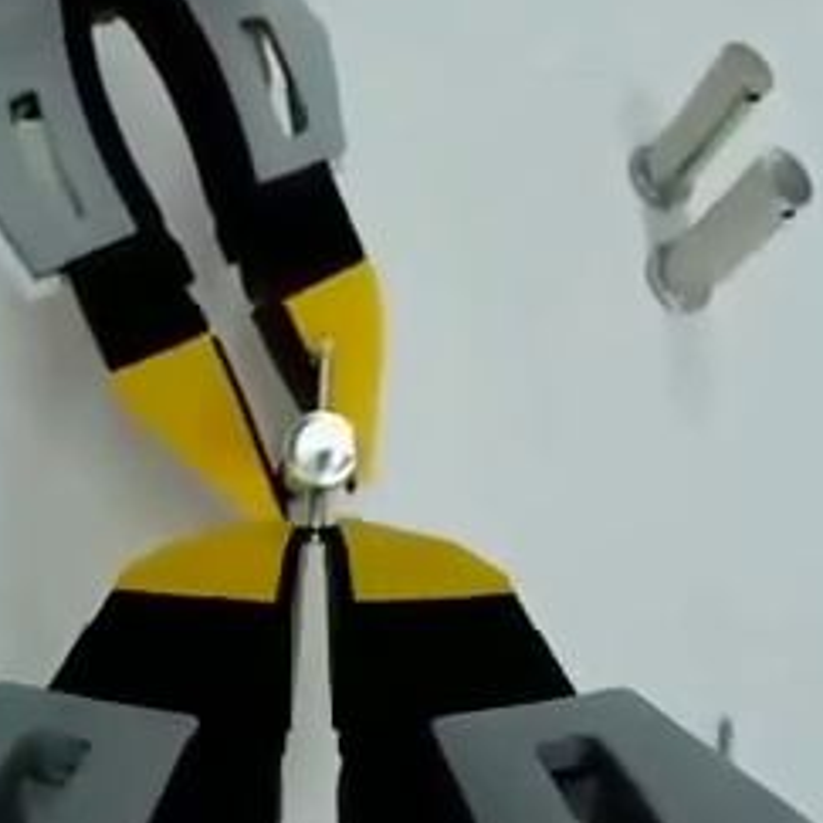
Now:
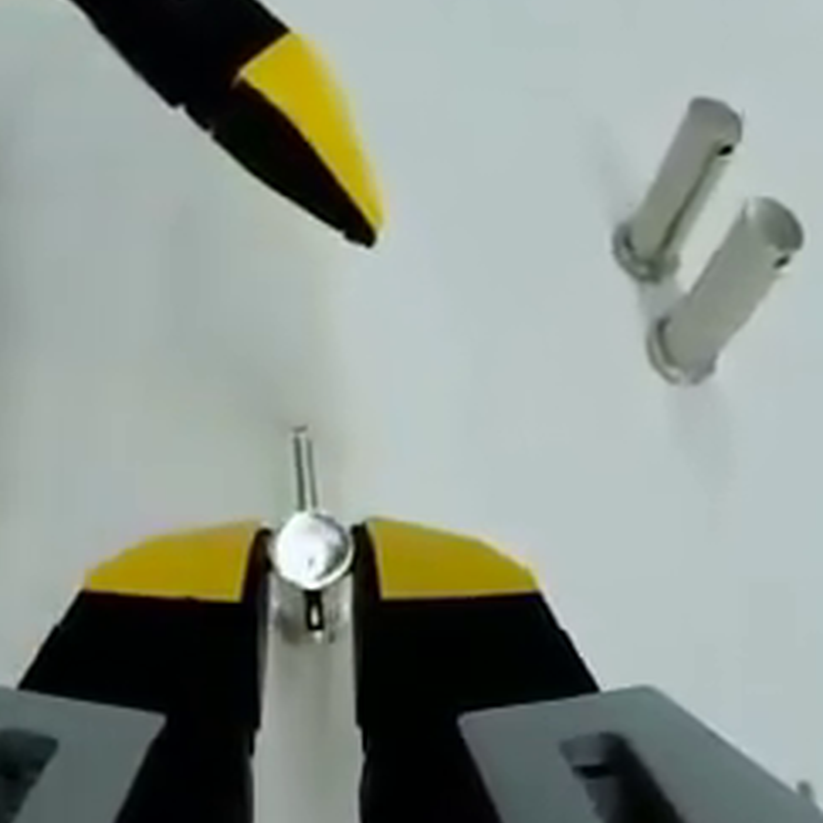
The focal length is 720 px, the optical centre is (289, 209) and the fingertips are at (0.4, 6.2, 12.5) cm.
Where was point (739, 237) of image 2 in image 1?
[751, 182]
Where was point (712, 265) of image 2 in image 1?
[722, 204]
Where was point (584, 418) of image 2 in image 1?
[578, 328]
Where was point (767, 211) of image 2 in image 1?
[781, 164]
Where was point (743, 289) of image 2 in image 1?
[747, 232]
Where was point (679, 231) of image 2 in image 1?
[695, 164]
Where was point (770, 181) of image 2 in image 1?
[789, 135]
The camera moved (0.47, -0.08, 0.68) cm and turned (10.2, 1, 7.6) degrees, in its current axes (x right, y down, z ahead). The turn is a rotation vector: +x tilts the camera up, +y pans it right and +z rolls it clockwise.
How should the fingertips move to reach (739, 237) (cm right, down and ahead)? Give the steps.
Same point in image 1: (751, 182)
Lens distortion: too large to triangulate
Estimated depth ≈ 16.3 cm
Right of the camera ≈ 11.8 cm
Down from the camera ≈ 0.7 cm
From the fingertips = (right, down, depth) − fingertips = (11.8, 0.7, 16.3) − (0.4, 6.2, 12.5) = (11.4, -5.5, 3.8) cm
Would the fingertips close on that exact spot? no
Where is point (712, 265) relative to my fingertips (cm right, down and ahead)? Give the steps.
Same point in image 1: (722, 204)
Lens distortion: too large to triangulate
Estimated depth ≈ 17.6 cm
Right of the camera ≈ 11.8 cm
Down from the camera ≈ 1.6 cm
From the fingertips = (right, down, depth) − fingertips = (11.8, 1.6, 17.6) − (0.4, 6.2, 12.5) = (11.4, -4.6, 5.1) cm
Would the fingertips close on that exact spot? no
